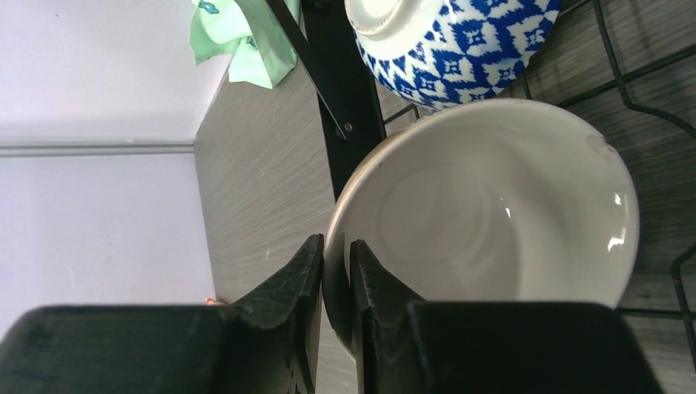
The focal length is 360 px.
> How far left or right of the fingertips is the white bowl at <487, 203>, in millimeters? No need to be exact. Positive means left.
-71
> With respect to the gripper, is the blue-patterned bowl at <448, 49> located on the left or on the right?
right
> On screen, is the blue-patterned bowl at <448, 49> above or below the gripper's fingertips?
above
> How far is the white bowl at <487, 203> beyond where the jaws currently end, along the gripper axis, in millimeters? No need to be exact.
25
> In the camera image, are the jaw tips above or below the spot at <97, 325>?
above
